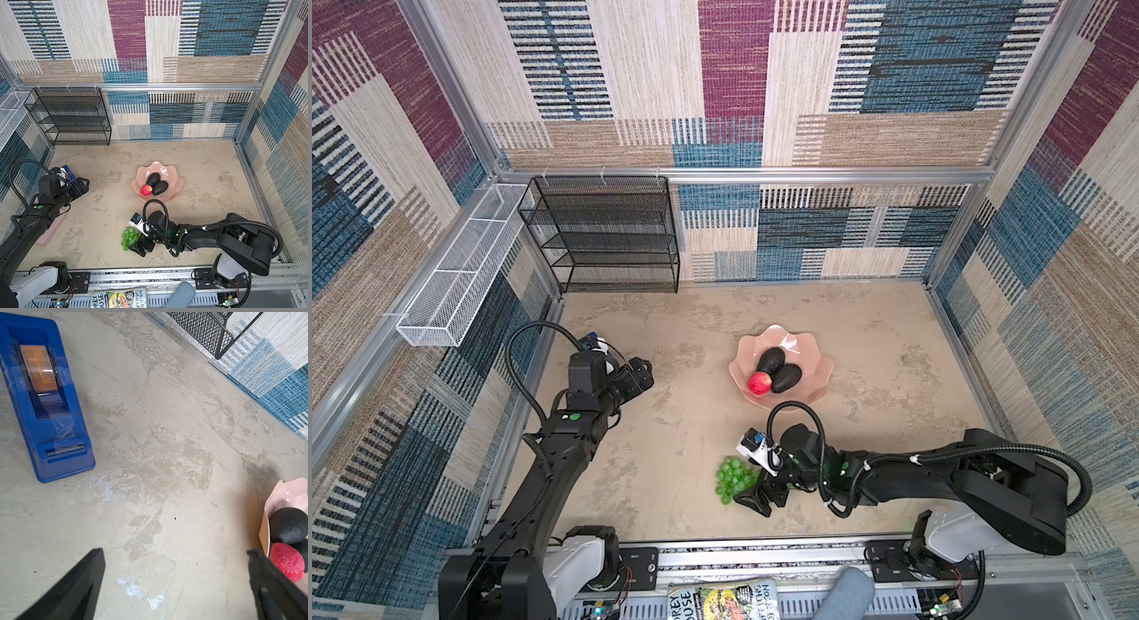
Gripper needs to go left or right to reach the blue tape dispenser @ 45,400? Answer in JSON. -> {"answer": "left"}
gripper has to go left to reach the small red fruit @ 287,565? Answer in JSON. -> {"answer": false}
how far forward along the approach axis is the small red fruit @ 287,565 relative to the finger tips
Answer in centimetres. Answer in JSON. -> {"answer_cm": 11.1}
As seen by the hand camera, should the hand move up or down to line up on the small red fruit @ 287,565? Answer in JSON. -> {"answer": "down"}
